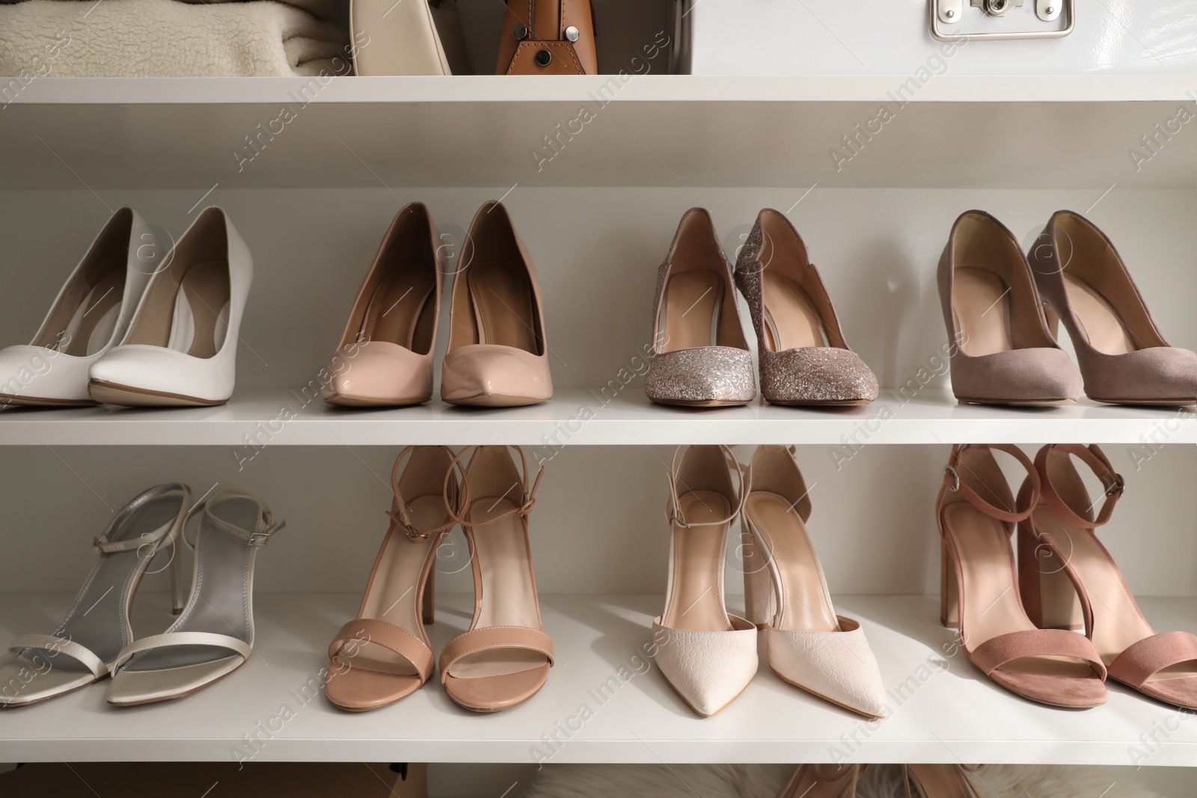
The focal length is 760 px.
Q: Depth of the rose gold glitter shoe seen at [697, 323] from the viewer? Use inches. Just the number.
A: 23.3
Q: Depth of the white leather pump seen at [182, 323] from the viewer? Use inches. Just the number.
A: 22.2
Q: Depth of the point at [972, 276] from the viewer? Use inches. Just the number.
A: 23.8
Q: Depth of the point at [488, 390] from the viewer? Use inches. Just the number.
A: 17.7
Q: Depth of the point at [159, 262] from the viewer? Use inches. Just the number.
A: 21.7
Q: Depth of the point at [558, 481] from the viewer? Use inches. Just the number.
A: 24.7
